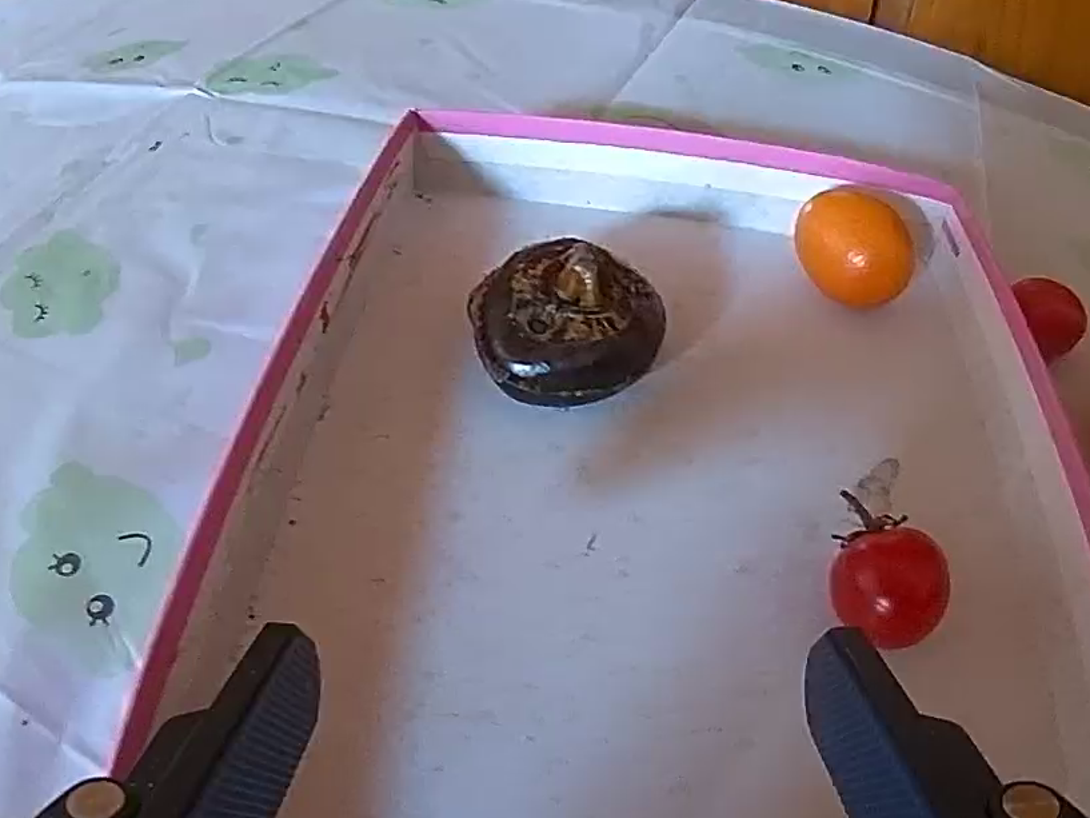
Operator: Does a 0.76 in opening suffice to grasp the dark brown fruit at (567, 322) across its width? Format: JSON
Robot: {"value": false}
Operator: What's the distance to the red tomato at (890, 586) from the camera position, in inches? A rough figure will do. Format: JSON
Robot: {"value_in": 6}
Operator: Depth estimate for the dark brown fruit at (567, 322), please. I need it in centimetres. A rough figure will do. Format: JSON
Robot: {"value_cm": 19}
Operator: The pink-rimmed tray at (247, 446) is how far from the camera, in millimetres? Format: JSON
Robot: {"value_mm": 159}
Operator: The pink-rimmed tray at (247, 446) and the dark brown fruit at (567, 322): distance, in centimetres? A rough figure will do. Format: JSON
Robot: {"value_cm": 8}
